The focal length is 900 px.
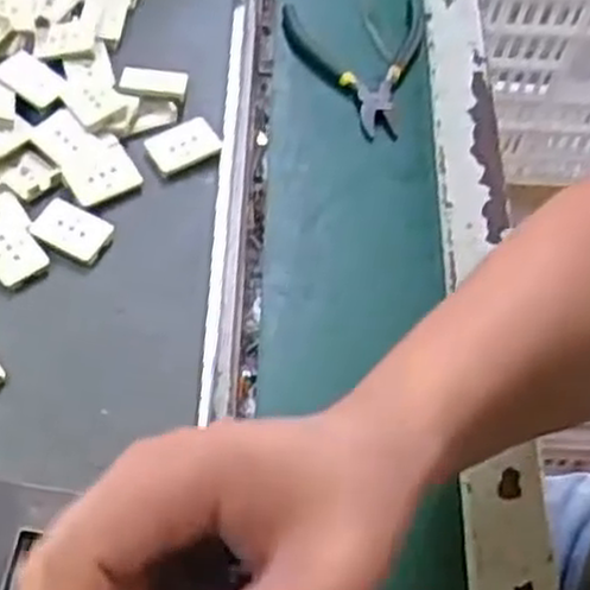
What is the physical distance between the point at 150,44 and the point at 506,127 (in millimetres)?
629

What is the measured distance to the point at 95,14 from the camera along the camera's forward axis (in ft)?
1.825

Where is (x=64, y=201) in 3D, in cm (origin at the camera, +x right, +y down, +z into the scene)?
(-12.1, -4.9, 46.5)

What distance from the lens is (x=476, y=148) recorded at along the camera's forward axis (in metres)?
0.583

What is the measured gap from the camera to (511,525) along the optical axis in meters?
0.430

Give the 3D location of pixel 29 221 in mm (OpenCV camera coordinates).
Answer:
(-139, -38, 459)

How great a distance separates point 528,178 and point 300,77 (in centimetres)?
61.7

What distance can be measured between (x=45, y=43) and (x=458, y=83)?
0.857 ft

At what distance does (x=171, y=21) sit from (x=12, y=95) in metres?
0.121

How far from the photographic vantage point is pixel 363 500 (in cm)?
23.4

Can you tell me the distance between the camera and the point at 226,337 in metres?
0.479

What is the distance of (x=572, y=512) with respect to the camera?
0.551 metres

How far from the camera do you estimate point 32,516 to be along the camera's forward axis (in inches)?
13.63

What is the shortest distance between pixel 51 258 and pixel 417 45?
30.6cm

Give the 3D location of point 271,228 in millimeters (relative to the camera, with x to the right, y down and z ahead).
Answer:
(-16, -37, 528)

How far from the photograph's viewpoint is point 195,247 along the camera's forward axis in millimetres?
472

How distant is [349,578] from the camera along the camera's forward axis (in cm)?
22.0
